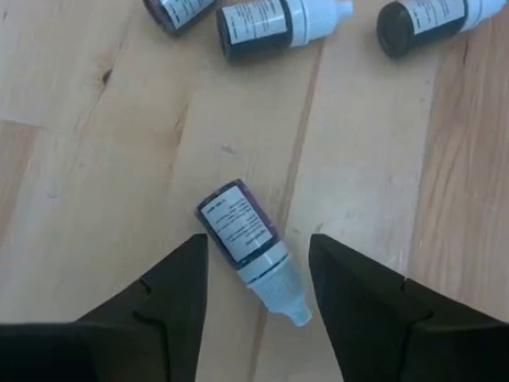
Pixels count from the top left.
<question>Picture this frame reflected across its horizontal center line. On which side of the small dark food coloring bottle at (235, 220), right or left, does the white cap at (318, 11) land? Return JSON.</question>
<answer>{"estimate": "right"}</answer>
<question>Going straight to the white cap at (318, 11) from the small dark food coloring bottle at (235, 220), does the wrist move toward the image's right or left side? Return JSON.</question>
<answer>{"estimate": "right"}</answer>
